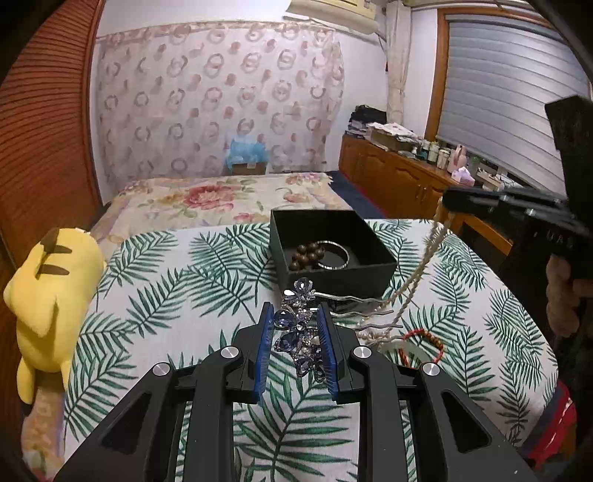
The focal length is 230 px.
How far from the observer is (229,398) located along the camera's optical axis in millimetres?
62

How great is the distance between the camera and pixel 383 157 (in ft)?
5.417

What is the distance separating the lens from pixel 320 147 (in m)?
2.069

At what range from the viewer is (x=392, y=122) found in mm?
1770

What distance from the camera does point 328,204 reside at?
1.147m

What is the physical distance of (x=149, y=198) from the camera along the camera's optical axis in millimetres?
985

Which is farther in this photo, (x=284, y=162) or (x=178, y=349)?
(x=284, y=162)

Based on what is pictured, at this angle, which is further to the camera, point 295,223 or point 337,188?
point 337,188

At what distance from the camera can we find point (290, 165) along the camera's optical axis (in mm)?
2102

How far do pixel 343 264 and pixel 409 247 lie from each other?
5.82 inches

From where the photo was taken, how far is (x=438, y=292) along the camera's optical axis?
0.938ft

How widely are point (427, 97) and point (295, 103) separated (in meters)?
1.224

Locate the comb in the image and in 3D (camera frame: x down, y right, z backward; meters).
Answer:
(296, 326), at (0.040, 0.000, -0.118)

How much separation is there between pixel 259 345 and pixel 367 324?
0.594 ft

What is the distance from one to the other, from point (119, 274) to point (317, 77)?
2.201 m

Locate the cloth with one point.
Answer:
[155,297]

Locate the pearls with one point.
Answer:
(418,271)

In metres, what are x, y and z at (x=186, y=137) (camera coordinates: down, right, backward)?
(-0.990, -0.948, -1.624)

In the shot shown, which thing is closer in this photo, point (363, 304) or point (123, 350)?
point (123, 350)

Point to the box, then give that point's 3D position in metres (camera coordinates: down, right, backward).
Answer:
(370, 273), at (0.022, 0.079, -0.235)

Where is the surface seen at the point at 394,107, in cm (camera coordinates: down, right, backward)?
(-136.8, 92.8, -168.7)
